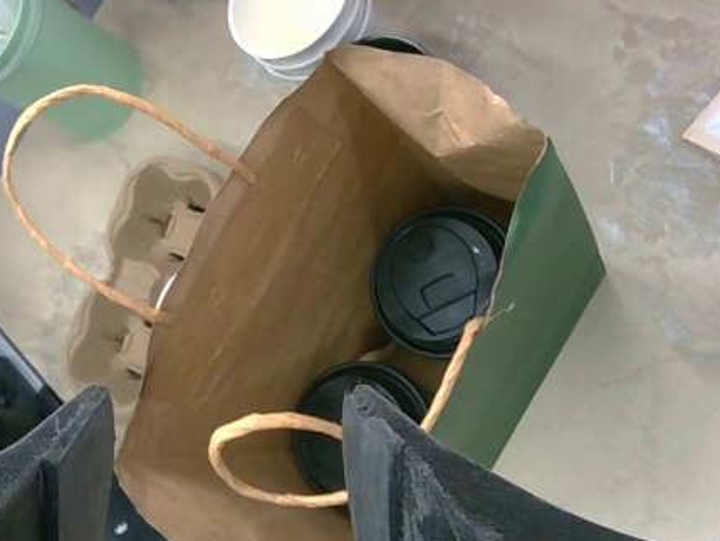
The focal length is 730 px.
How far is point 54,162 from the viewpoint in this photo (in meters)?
0.729

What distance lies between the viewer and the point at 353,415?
0.437 feet

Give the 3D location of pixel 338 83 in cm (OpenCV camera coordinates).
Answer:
(-1.1, -8.3, 33.5)

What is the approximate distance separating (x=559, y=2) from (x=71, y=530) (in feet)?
1.812

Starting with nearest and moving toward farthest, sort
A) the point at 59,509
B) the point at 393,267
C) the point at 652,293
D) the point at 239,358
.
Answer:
1. the point at 59,509
2. the point at 239,358
3. the point at 393,267
4. the point at 652,293

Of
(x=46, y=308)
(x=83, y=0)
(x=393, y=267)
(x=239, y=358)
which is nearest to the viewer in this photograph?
(x=239, y=358)

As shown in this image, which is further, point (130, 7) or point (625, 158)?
point (130, 7)

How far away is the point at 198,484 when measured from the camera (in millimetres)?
338

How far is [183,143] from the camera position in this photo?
667mm

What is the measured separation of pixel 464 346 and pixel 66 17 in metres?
0.517

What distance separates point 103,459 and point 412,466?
5.9cm

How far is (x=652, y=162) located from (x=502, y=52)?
13.5 cm

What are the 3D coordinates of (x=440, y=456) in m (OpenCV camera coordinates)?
(0.011, 0.026, 0.104)

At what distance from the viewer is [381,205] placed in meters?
0.438

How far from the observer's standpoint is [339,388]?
0.433 metres

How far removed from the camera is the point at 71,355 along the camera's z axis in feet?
1.935

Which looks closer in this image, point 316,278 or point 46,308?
point 316,278

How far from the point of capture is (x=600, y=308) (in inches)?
20.26

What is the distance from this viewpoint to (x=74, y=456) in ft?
0.329

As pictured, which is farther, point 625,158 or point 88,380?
point 88,380

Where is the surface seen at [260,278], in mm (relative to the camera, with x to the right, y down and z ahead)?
(-50, 4, 364)

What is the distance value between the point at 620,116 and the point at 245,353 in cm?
31.5

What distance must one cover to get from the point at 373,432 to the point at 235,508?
9.64 inches
